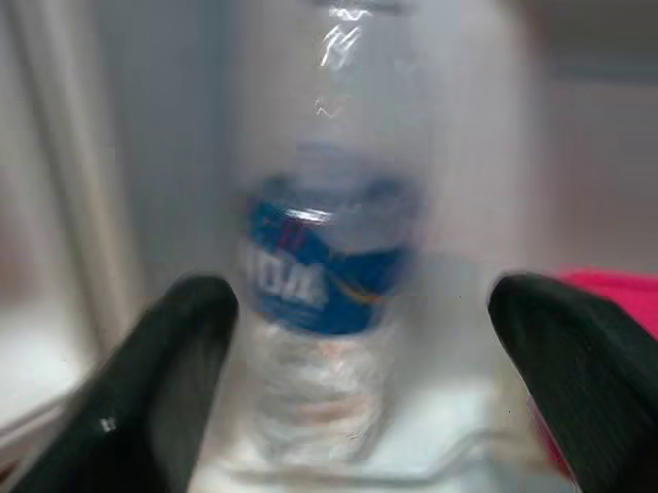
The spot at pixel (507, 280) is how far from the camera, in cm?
9.5
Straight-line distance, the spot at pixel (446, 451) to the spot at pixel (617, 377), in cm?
18.9
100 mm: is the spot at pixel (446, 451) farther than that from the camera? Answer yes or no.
Yes.
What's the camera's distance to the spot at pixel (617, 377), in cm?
6.0
